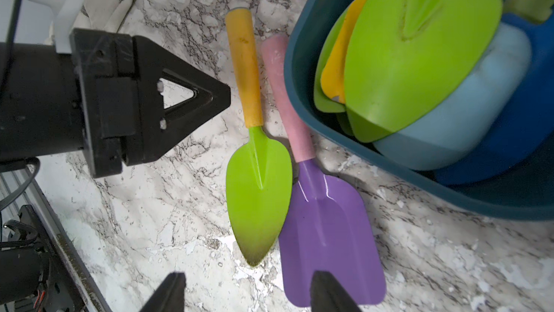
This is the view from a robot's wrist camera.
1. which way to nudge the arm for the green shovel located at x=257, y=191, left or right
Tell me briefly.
For the green shovel located at x=257, y=191, it's right.
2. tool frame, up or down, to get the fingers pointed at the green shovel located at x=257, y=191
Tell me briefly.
Move down.
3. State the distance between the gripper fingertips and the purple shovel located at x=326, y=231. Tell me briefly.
Around 123 millimeters to the purple shovel located at x=326, y=231.
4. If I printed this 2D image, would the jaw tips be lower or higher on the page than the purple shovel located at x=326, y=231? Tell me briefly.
In the 2D image, the jaw tips appear lower than the purple shovel located at x=326, y=231.
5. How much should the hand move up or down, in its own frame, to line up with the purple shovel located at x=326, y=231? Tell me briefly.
Shift 56 millimeters down.
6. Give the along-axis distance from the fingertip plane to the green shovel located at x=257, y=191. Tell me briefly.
127 millimeters along the approach axis.
